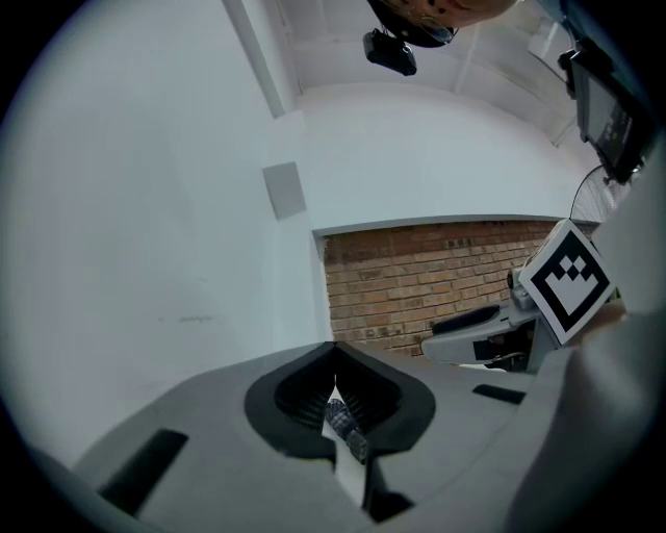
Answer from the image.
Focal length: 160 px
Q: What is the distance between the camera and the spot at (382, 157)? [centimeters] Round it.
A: Depth: 76 centimeters.
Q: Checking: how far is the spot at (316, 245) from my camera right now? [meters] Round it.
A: The spot at (316, 245) sits about 0.78 meters away.
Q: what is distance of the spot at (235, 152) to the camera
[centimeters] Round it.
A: The depth is 39 centimeters.
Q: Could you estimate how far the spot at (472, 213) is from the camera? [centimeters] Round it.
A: Approximately 64 centimeters.
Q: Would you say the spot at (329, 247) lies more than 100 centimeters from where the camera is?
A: No.
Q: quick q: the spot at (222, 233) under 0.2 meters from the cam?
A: No.
